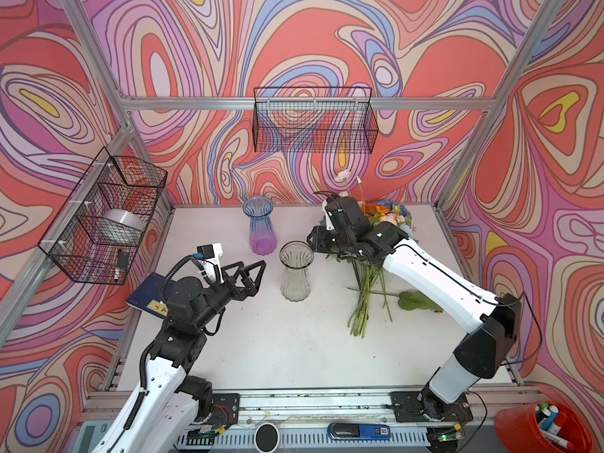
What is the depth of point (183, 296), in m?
0.53
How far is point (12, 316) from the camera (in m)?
0.54
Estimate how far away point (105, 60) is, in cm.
82.1
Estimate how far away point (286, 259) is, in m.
0.84
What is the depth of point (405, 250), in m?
0.52
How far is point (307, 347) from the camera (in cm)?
85.2
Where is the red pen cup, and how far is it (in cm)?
(545, 426), 66.6 cm
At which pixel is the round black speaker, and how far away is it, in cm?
(266, 436), 66.3 cm
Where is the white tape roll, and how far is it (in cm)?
(123, 226), 71.3 cm
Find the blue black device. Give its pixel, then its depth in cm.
(340, 431), 66.5 cm
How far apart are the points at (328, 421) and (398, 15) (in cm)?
111.1
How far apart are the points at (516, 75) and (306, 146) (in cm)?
67.5
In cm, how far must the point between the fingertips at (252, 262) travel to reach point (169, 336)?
25.1
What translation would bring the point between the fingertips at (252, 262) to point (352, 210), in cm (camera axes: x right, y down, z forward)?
22.2, -12.2, -13.5
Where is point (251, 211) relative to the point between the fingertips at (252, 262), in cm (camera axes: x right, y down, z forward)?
-3.8, -14.7, 24.6
